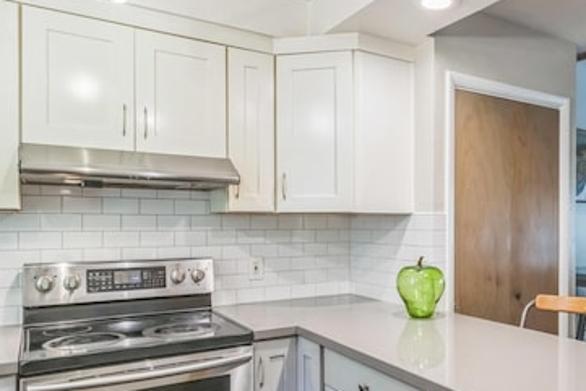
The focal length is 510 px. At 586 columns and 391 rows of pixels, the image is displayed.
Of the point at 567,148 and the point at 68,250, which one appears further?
the point at 567,148

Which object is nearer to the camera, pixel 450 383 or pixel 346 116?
pixel 450 383

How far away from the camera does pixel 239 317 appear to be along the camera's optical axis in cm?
228

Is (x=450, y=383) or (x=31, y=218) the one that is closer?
(x=450, y=383)

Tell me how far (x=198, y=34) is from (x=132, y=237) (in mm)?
950

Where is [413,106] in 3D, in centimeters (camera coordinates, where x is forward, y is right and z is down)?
(253, 61, -45)

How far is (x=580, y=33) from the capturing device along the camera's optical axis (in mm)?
2814

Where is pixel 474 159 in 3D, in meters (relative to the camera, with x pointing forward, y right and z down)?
(2.52, 0.94, -0.18)

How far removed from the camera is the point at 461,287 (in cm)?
242

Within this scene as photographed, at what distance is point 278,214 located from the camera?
271cm

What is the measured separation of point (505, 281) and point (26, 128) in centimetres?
227

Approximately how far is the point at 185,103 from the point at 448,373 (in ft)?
5.21

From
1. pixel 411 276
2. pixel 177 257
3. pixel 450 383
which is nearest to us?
pixel 450 383

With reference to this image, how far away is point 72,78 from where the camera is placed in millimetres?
2133

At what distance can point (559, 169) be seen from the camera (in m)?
2.83

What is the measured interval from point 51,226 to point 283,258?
108cm

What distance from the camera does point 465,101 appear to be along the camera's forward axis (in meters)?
2.52

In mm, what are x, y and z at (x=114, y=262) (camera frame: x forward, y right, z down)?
(2309, -749, 295)

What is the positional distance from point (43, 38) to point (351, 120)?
125 cm

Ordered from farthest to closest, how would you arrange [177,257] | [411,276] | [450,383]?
[177,257]
[411,276]
[450,383]

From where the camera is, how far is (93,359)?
67.5 inches

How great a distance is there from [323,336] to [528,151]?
1.66 meters

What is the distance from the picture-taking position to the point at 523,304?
2.63 meters
